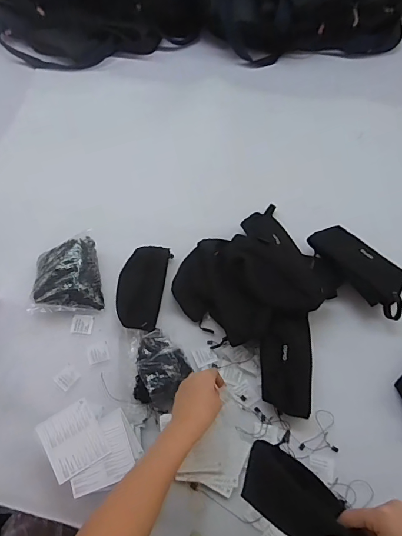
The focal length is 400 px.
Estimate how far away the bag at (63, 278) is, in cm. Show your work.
Endpoints: (78, 235), (78, 311)
True size: about 15.6 cm
Size in pixels = 311 - 235 = 76 px
Depth = focal length * true size / size in pixels = 400 * 15.6 / 76 = 82.1 cm
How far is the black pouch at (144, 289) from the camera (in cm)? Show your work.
Endpoints: (151, 245), (130, 329)
True size: about 17.3 cm
Size in pixels = sqrt((151 - 130)^2 + (329 - 245)^2) = 87 px
Depth = focal length * true size / size in pixels = 400 * 17.3 / 87 = 79.5 cm
